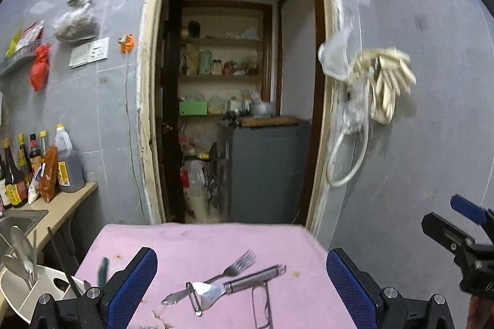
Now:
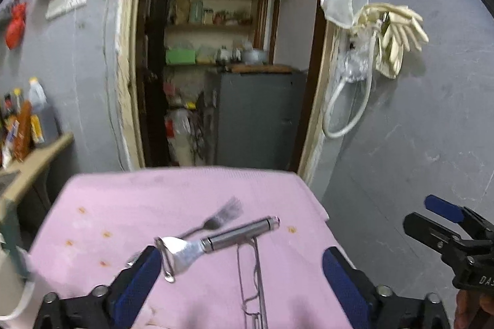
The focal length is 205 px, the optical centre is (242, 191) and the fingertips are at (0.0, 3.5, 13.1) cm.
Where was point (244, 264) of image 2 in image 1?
[257, 303]
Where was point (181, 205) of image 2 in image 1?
[206, 256]
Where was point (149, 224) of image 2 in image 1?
[179, 272]
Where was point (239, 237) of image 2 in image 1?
[253, 281]
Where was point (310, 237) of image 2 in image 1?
[311, 280]
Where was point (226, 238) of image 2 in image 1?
[243, 282]
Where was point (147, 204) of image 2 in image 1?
[176, 254]
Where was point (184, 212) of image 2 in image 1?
[208, 262]
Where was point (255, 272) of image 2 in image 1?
[266, 308]
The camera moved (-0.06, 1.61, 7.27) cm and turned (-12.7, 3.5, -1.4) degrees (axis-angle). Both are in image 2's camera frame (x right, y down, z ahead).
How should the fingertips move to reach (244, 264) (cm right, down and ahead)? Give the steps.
In image 1: (257, 303)
Lens distortion: too large to triangulate
Depth ≈ 23.4 cm
Right of the camera ≈ 0.3 cm
Down from the camera ≈ 8.8 cm
From the fingertips = (right, down, depth) − fingertips = (0.3, 8.8, 23.4) − (0.0, 3.5, 13.1) = (0.3, 5.3, 10.3) cm
Between the fingers? no
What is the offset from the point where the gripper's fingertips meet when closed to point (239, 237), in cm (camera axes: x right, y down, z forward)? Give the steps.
In image 1: (253, 281)
Lens distortion: small
Without the rotation = (253, 281) rotated by (12.7, -3.5, 1.4) degrees = (239, 231)
Parallax in y = 231 − 237 = -6 px, too small to triangulate
Depth ≈ 25.9 cm
Right of the camera = (x − centre x) × depth / focal length = (239 − 242) × 25.9 / 205 = -0.4 cm
Down from the camera = (y − centre y) × depth / focal length = (237 − 191) × 25.9 / 205 = 5.8 cm
From the fingertips = (right, down, depth) − fingertips = (-0.4, 5.8, 25.9) − (0.0, 3.5, 13.1) = (-0.4, 2.3, 12.8) cm
Between the fingers? no
